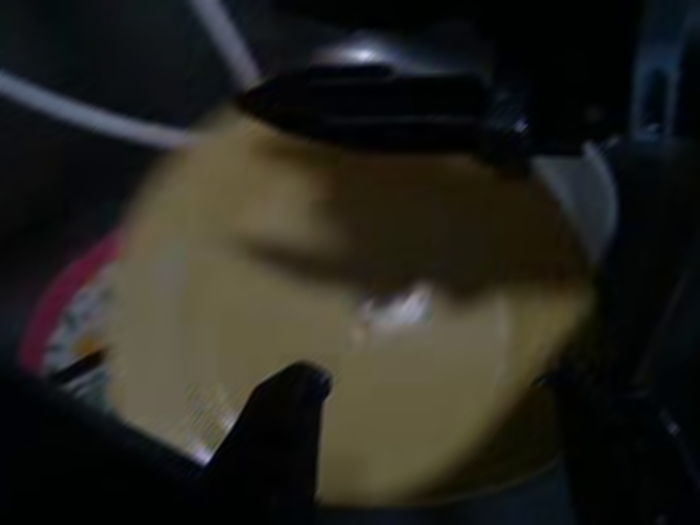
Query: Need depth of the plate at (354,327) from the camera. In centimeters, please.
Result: 28.7 cm
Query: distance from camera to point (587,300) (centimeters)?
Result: 24.8 cm
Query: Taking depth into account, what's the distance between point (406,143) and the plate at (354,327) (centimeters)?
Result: 9.1 cm
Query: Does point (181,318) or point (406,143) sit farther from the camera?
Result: point (181,318)
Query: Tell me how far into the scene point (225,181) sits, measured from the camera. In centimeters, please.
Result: 30.9 cm
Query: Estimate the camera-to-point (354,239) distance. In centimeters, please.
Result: 29.9 cm
